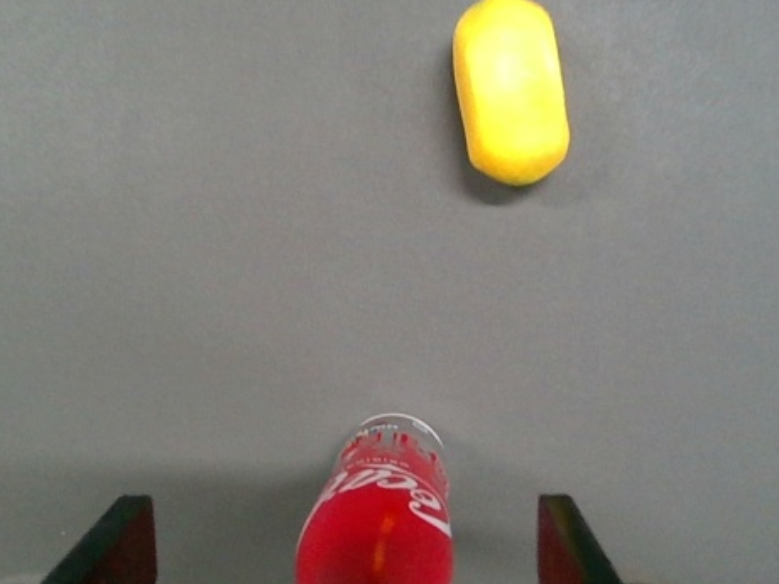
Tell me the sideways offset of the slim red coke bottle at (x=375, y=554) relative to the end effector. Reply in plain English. 0.8 cm to the right to line up with the slim red coke bottle at (x=375, y=554).
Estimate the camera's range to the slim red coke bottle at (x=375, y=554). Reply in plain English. About 18.5 cm from the camera.
